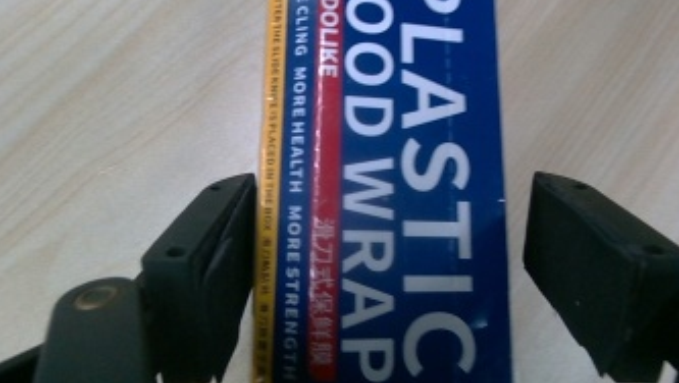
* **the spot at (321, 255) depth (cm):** 8
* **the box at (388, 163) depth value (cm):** 8
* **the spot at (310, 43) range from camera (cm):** 9
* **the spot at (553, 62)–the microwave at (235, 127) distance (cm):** not found
